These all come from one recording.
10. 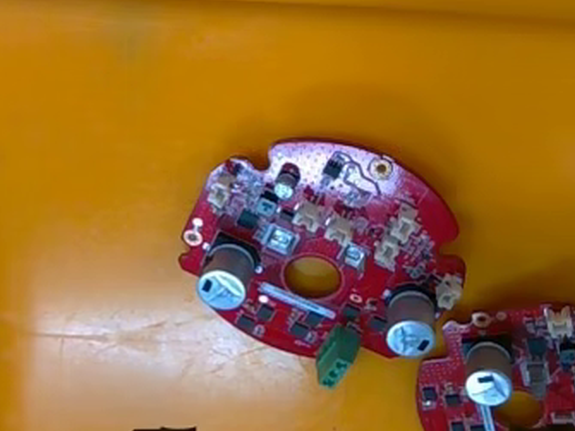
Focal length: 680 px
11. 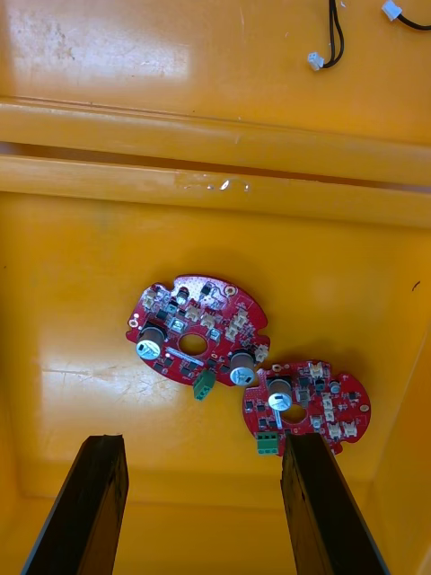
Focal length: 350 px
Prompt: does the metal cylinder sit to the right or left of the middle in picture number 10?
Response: right

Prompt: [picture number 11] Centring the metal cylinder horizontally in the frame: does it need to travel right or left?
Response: right

